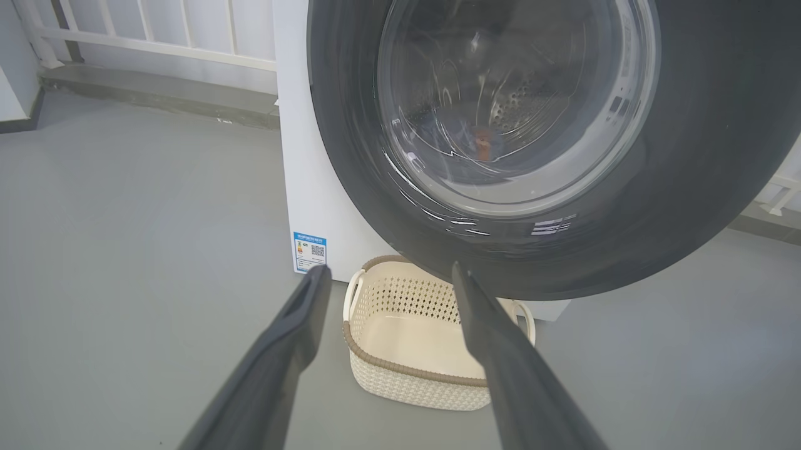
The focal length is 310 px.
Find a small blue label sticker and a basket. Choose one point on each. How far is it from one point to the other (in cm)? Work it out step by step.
Small blue label sticker: pixel (310, 244), depth ≈ 57.9 cm
Basket: pixel (398, 350), depth ≈ 54.7 cm
Gap in the image plane ≈ 25.0 cm
Depth gap = 57.9 - 54.7 = 3.2 cm
Straight-line distance = √(gap in the image plane² + depth gap²) = √(25.0² + 3.2²) = 25.2 cm
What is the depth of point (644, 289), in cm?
76.5
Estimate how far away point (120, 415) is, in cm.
39.7
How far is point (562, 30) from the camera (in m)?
0.357
